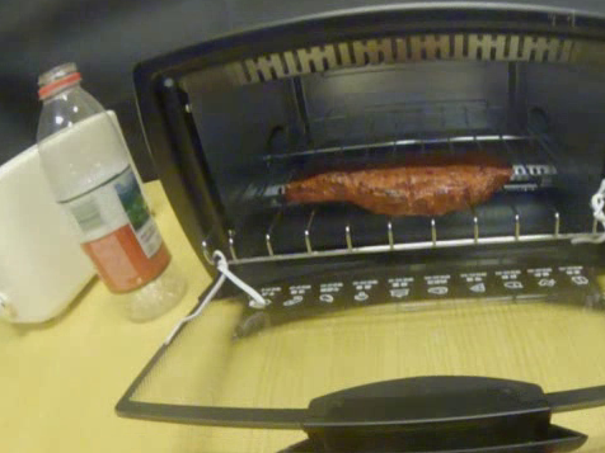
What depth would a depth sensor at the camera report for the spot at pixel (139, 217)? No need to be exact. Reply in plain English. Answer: I'd estimate 29 centimetres.
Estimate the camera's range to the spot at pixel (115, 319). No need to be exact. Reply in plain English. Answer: Looks like 34 centimetres.
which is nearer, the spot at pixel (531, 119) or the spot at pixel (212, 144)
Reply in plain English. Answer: The spot at pixel (212, 144), I think.
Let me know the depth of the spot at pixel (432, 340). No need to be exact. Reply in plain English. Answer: Approximately 21 centimetres.
